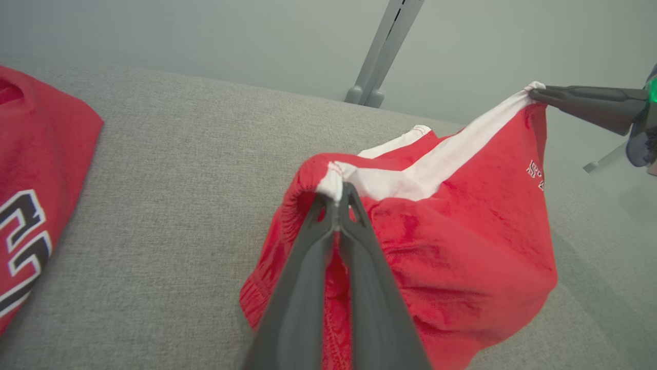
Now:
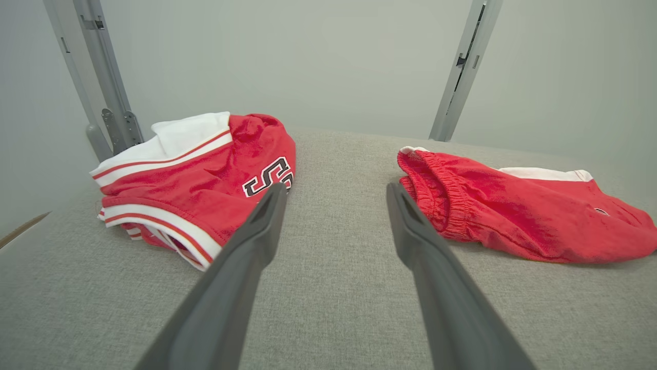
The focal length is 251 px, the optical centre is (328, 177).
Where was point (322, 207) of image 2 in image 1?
[115, 314]
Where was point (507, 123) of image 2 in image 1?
[441, 75]
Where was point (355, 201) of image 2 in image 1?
[194, 284]
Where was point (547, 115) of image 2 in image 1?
[481, 71]
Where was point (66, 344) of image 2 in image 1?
out of view
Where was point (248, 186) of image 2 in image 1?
out of view
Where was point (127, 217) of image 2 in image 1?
out of view
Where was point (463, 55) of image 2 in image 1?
out of view
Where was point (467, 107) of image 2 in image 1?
[403, 51]
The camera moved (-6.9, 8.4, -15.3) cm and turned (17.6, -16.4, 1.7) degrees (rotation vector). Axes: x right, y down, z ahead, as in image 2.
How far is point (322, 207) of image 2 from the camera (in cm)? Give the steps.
Same point in image 1: (115, 314)
Lens distortion: too large to triangulate
Depth by eye ≈ 28.1 cm
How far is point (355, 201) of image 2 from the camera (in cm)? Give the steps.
Same point in image 1: (194, 284)
Lens distortion: small
Without the rotation = (194, 284) rotated by (-17.6, 16.4, -1.7) degrees = (264, 376)
Parallax in y = 376 - 201 = 175 px
Pixels from centre = 376 - 177 = 199 px
Depth = (focal length × move down - pixels from centre × move ahead) / parallax = (251 × 8.4 - 199 × (-15.3)) / 175 = (2108.4 - (-3044.7)) / 175 = 5153.1 / 175 = 29.4 cm
